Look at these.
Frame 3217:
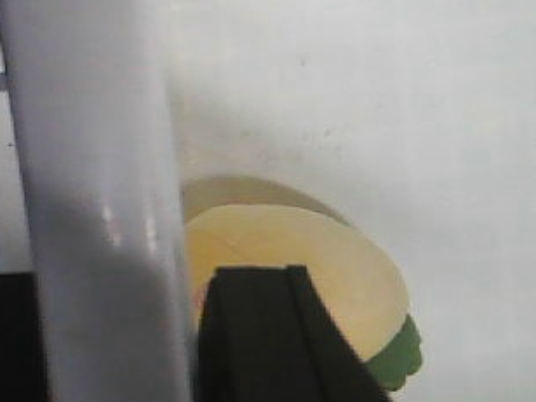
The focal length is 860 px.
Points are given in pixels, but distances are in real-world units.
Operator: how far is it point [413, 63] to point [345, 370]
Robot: 26.6 cm
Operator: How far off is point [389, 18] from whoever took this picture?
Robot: 33.8 cm
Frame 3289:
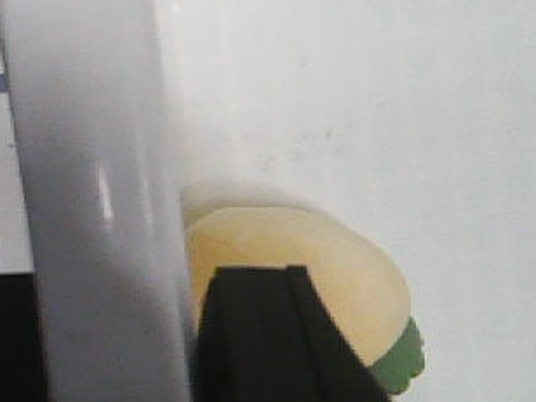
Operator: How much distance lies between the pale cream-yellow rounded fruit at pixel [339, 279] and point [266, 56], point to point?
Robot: 8.7 cm
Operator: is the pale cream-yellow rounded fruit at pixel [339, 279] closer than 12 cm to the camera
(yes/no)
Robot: no
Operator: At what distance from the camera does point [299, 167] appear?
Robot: 33.3 cm
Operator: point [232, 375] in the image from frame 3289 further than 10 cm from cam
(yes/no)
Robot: no
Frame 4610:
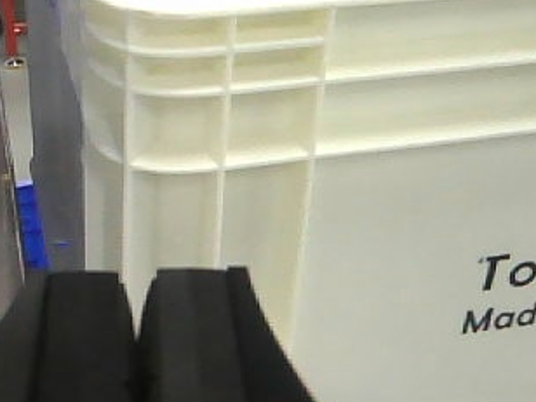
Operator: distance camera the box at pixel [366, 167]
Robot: 26.9 cm
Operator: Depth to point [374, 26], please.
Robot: 23.9 cm
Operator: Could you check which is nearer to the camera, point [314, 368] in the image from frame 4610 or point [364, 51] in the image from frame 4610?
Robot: point [364, 51] in the image from frame 4610
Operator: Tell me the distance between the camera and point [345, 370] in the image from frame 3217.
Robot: 9.1 cm
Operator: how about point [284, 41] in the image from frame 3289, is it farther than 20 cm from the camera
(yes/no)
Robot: yes
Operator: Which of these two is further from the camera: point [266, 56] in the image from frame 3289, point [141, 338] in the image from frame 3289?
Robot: point [266, 56] in the image from frame 3289
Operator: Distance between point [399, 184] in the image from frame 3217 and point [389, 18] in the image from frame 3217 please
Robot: 6.5 cm
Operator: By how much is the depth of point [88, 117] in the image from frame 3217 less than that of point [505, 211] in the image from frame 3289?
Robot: 28.5 cm
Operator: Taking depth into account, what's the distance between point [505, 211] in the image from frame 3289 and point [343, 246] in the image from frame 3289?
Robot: 8.8 cm
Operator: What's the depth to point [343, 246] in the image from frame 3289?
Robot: 30.9 cm
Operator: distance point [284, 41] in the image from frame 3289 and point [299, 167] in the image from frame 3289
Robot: 4.9 cm
